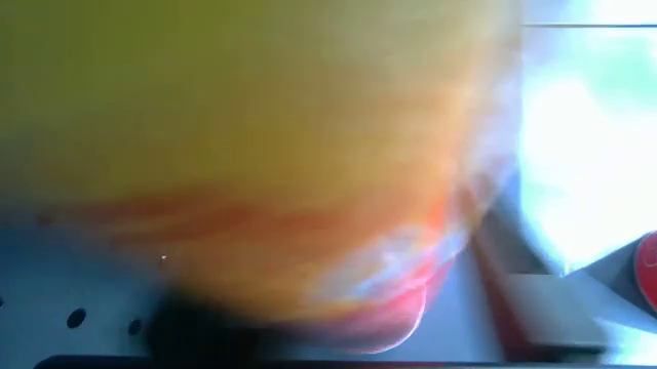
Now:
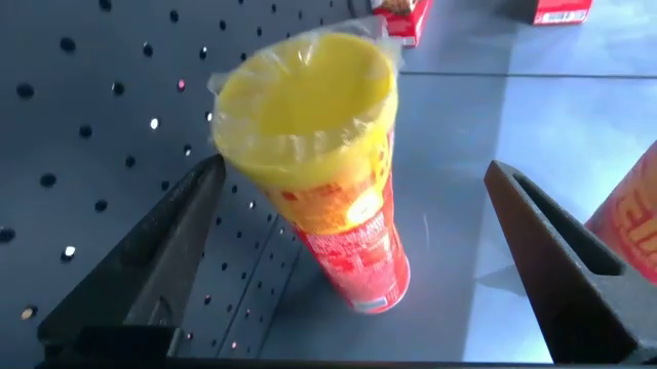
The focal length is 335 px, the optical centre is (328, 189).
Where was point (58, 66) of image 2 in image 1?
out of view
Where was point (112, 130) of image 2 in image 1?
out of view
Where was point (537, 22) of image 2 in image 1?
out of view
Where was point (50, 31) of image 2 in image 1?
out of view
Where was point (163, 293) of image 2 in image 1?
on the gripper
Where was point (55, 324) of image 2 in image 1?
on the gripper
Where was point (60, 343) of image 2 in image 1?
on the gripper
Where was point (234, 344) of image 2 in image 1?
out of view
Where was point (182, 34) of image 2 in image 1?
out of view
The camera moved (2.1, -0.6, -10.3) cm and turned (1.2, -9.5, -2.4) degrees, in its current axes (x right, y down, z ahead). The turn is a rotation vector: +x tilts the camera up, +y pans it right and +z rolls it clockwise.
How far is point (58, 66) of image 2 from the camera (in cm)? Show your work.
Match in image 1: out of view, so can't triangulate
Estimated depth: about 13.3 cm
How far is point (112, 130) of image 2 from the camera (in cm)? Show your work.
Match in image 1: out of view, so can't triangulate
Estimated depth: about 15.5 cm
